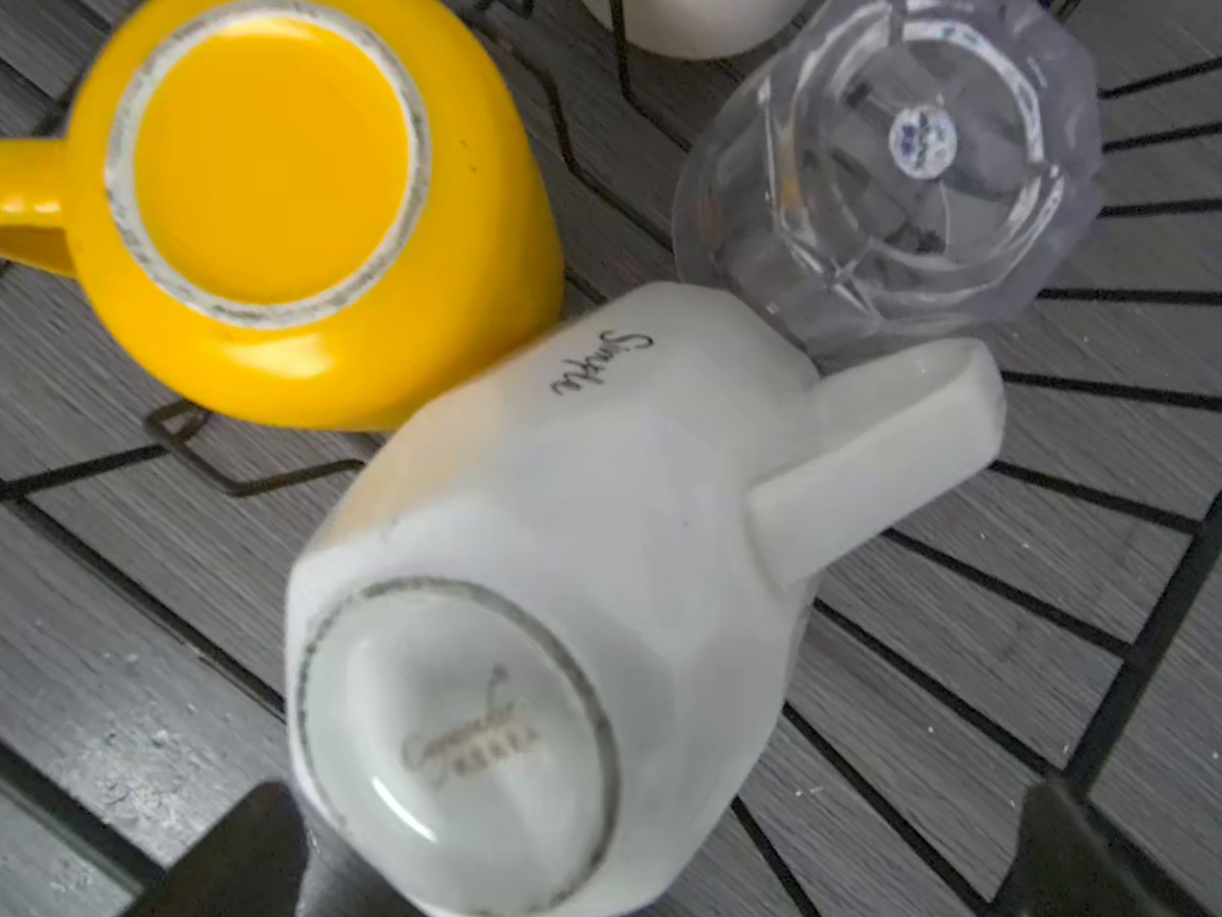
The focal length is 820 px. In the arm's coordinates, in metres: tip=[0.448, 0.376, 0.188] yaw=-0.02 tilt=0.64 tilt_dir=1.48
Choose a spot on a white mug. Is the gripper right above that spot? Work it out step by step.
White mug: at (552, 585)
Where the gripper would land: (677, 798)
Gap right in the image ≈ -0.015 m
Gap up in the image ≈ 0.024 m
Image right, in the arm's axes = (cos(yaw), sin(yaw)) = (cos(-0.02), sin(-0.02)) = (1.000, -0.020)
Image up, in the arm's axes = (-sin(yaw), cos(yaw)) = (0.020, 1.000)
Move = gap right * image right + gap up * image up = -0.015 * (1.000, -0.020) + 0.024 * (0.020, 1.000) = (-0.015, 0.024) m
Goal = tip + move = (0.448, 0.376) + (-0.015, 0.024) = (0.433, 0.400) m
Length of the move = sqrt((-0.015)^2 + 0.024^2) = 0.028 m
Lined up (within 0.02 m)? 0.028 >= 0.02, so no
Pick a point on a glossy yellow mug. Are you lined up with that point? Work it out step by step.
Glossy yellow mug: at (282, 197)
Where the gripper would land: (677, 798)
Gap right in the image ≈ -0.062 m
Gap up in the image ≈ 0.077 m
Image right, in the arm's axes = (cos(yaw), sin(yaw)) = (cos(-0.02), sin(-0.02)) = (1.000, -0.020)
Image up, in the arm's axes = (-sin(yaw), cos(yaw)) = (0.020, 1.000)
Move = gap right * image right + gap up * image up = -0.062 * (1.000, -0.020) + 0.077 * (0.020, 1.000) = (-0.060, 0.078) m
Goal = tip + move = (0.448, 0.376) + (-0.060, 0.078) = (0.388, 0.454) m
Length of the move = sqrt((-0.060)^2 + 0.078^2) = 0.098 m
Lined up (within 0.02 m)? 0.098 >= 0.02, so no
